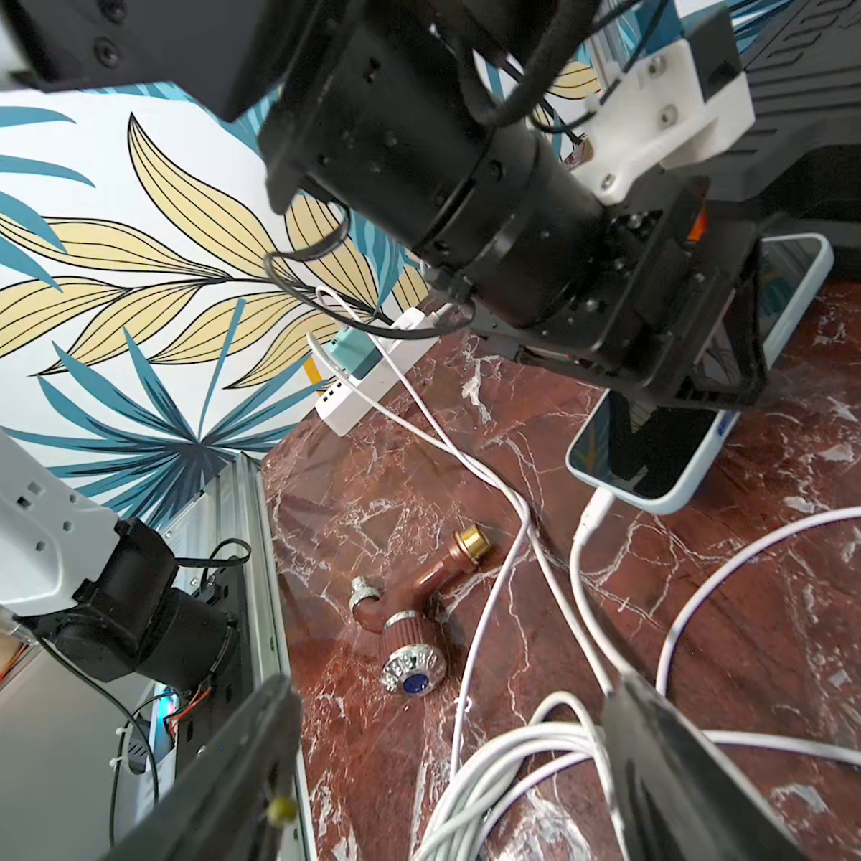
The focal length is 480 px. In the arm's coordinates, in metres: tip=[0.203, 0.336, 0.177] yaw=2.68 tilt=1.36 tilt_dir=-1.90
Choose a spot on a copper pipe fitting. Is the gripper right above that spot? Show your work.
Copper pipe fitting: pixel (414, 589)
Where the gripper would land: (680, 860)
Offset right in the image ≈ -0.121 m
Offset up in the image ≈ 0.138 m
Image right, in the arm's axes = (cos(yaw), sin(yaw)) = (cos(2.68), sin(2.68)) = (-0.895, 0.445)
Image up, in the arm's axes = (-sin(yaw), cos(yaw)) = (-0.445, -0.895)
Move = offset right * image right + offset up * image up = -0.121 * (-0.895, 0.445) + 0.138 * (-0.445, -0.895) = (0.047, -0.177) m
New position = tip + move = (0.203, 0.336) + (0.047, -0.177) = (0.250, 0.159) m
Distance to move = sqrt(0.047^2 + (-0.177)^2) = 0.183 m
Lined up (within 0.02 m)? 0.183 >= 0.02, so no
